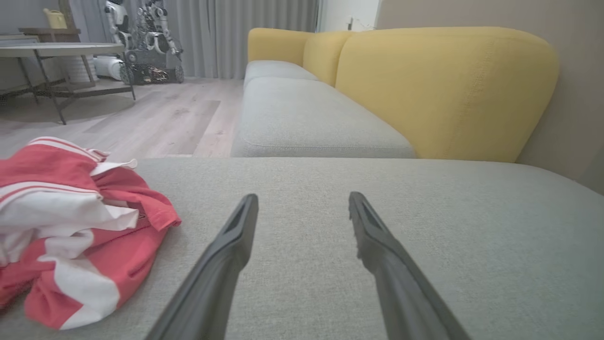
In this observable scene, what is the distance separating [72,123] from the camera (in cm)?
147.9

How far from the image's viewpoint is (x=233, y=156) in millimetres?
665

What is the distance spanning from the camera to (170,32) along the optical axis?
273.1 cm

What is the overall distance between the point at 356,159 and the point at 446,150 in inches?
14.50

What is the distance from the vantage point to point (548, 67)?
1.874 ft

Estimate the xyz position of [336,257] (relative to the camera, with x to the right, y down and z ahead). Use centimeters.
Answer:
(3.8, 8.5, 25.3)

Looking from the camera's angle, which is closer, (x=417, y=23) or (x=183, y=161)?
(x=183, y=161)

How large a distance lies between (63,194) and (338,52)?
5.571 ft

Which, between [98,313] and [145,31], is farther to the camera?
[145,31]

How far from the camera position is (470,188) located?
0.40 meters

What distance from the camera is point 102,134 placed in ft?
4.48

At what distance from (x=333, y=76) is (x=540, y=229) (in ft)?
5.09

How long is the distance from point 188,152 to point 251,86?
49.9cm

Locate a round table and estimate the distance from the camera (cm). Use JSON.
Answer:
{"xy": [56, 52], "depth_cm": 129.2}

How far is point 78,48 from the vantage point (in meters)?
1.41

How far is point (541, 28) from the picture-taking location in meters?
0.66

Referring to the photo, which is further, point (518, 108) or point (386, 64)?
point (386, 64)

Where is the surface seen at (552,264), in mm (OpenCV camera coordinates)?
(311, 104, 269)
